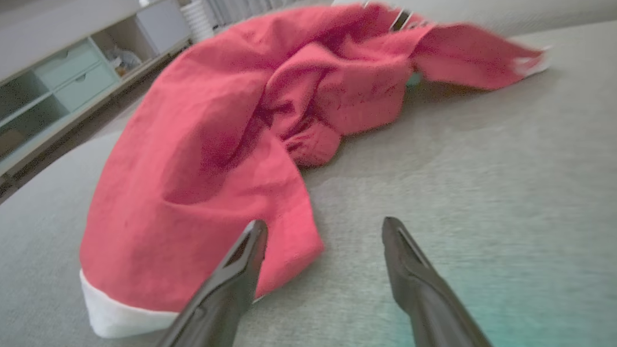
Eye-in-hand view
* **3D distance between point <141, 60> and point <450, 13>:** 266 cm.
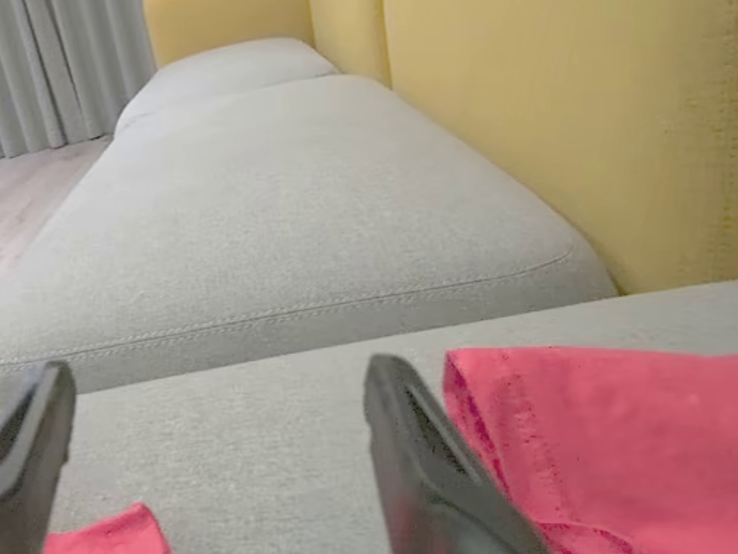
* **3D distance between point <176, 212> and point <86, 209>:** 16 cm.
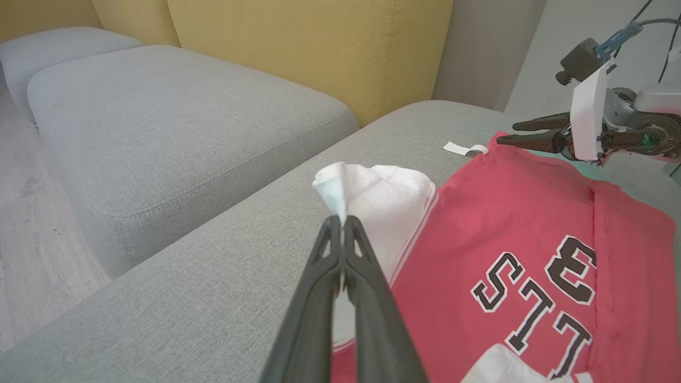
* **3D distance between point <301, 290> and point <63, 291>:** 88 cm.
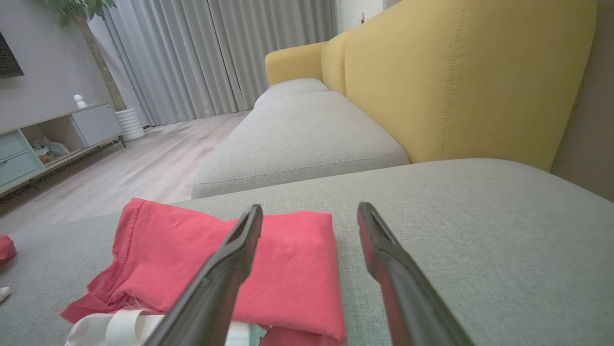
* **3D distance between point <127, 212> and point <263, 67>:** 346 cm.
